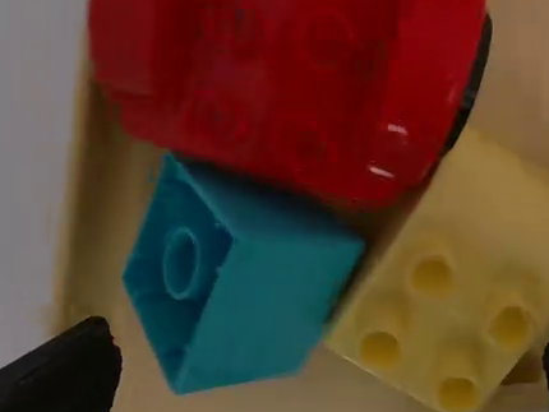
A vertical partition drawn in the image halfway between the pale yellow block @ (471, 278) and the teal block @ (247, 278) splits the picture in two. Which part holds the teal block @ (247, 278): right or left?
1) right
2) left
2) left
Imagine showing someone this image flipped left-to-right; which object would they see farther left, the teal block @ (247, 278) or the pale yellow block @ (471, 278)?
1) the pale yellow block
2) the teal block
1) the pale yellow block
